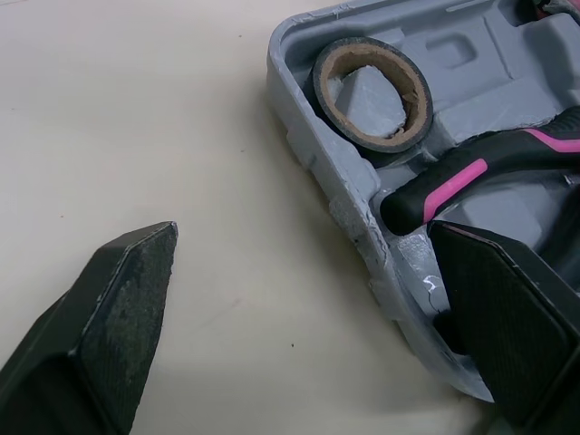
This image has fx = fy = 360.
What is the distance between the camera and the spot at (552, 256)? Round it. Approximately 12 centimetres.
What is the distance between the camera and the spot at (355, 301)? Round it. Approximately 11 centimetres.
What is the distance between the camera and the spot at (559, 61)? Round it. Approximately 14 centimetres.
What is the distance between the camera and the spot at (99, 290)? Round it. Approximately 6 centimetres.
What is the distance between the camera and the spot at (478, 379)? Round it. Approximately 9 centimetres.
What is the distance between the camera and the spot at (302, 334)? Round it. Approximately 11 centimetres.
